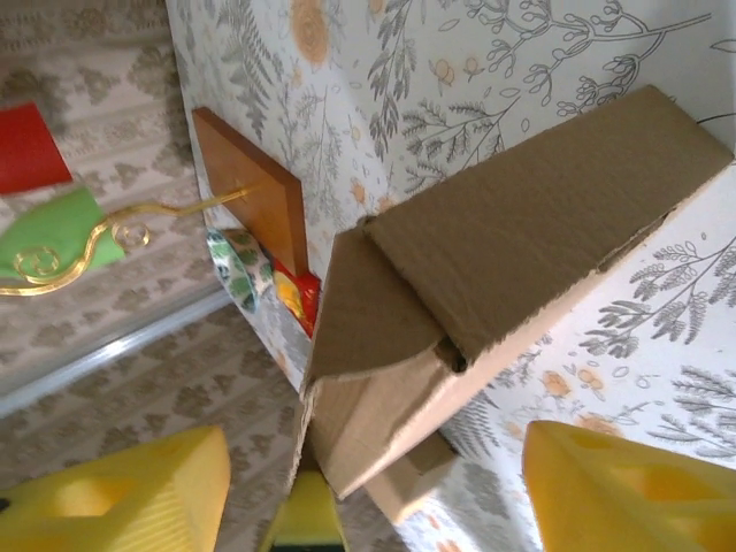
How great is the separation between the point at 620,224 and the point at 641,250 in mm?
93

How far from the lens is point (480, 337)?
9.3 centimetres

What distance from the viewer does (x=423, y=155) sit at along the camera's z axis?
0.916ft

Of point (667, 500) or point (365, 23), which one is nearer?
point (667, 500)

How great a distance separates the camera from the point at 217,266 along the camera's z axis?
0.616 metres

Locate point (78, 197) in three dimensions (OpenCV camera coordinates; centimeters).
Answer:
(-29.5, -7.9, 44.8)

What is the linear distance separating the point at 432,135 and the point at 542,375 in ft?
0.538

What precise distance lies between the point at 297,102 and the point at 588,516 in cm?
36.4

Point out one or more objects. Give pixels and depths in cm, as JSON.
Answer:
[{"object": "box", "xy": [518, 217], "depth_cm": 11.5}]

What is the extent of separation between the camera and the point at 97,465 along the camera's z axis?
0.245 ft

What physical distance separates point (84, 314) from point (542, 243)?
870 mm

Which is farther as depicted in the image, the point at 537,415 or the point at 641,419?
the point at 537,415

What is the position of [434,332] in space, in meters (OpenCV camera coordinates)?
(0.013, 0.012, 0.094)

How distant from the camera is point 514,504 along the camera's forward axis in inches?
14.99

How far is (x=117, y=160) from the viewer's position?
615 millimetres

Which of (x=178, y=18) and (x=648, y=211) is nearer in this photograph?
(x=648, y=211)

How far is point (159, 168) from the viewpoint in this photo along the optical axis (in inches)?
26.22

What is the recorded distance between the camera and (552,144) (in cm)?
13.5
